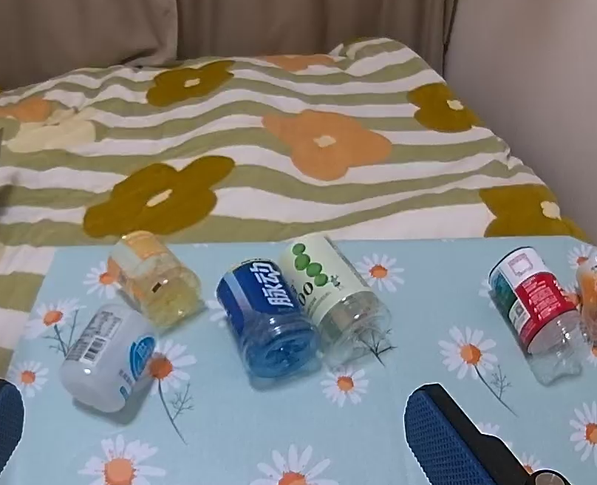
Looking at the spot at pixel x=294, y=480 and the spot at pixel x=51, y=290, what sits nearer the lens is the spot at pixel x=294, y=480.
Of the spot at pixel x=266, y=455 and the spot at pixel x=198, y=117, the one sitting further away is the spot at pixel x=198, y=117.
The segment joining the spot at pixel x=43, y=100 and the spot at pixel x=266, y=455 has a length of 1208 mm.
From where the picture was taken, the spot at pixel x=43, y=100 is about 1120 mm away.
In this image, the depth of the spot at pixel x=580, y=374 is roughly 389 mm.
The picture puts the spot at pixel x=414, y=267 at a depth of 489 mm.
Straight-line distance, the spot at pixel x=51, y=290 to the spot at pixel x=198, y=117: 724 mm.
